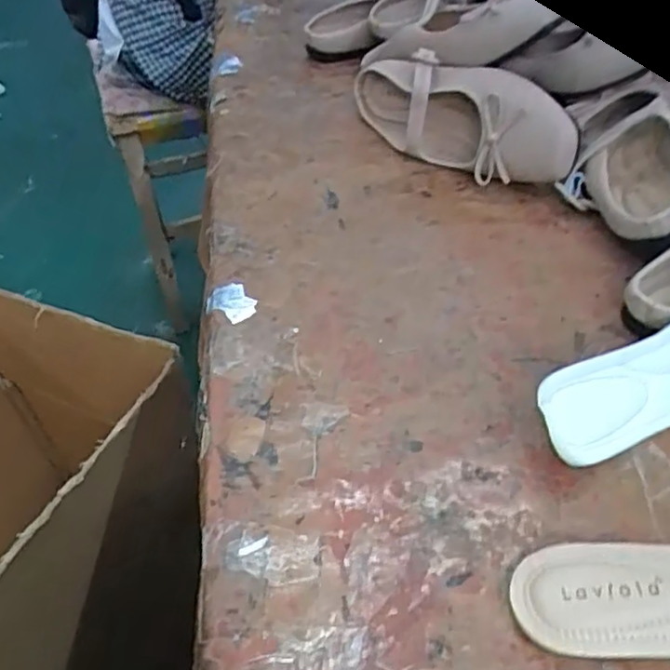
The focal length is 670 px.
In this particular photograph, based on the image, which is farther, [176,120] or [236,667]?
[176,120]

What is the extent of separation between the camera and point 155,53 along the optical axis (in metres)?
1.12

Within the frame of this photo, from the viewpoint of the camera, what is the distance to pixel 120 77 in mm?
1231

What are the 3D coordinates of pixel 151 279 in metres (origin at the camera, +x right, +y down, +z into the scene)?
(-0.435, -0.131, 1.594)

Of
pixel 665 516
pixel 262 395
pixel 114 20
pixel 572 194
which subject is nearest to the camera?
pixel 665 516

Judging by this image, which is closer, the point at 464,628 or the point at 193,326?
the point at 464,628

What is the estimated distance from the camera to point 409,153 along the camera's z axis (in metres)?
0.62

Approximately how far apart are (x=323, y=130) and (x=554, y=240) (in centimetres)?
27.8

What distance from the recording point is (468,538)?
0.36 m

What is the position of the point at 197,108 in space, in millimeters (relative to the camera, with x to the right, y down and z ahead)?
(-235, -388, 1154)

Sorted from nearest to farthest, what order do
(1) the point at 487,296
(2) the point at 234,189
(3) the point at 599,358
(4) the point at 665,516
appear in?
1. (4) the point at 665,516
2. (3) the point at 599,358
3. (1) the point at 487,296
4. (2) the point at 234,189

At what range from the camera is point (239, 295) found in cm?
50.9

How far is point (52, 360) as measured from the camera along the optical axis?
0.89m

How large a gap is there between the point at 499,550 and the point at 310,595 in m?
0.10

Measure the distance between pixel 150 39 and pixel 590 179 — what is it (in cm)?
86.2

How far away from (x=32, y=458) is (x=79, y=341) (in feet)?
1.18

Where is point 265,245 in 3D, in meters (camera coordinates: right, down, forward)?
(-0.057, -0.074, 0.551)

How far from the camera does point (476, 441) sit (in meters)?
0.40

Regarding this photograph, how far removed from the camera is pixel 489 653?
0.32m

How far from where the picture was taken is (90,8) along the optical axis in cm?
119.6

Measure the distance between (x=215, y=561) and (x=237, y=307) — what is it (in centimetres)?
19.9

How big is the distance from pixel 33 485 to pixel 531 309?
907 millimetres

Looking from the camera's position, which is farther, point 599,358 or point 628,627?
point 599,358
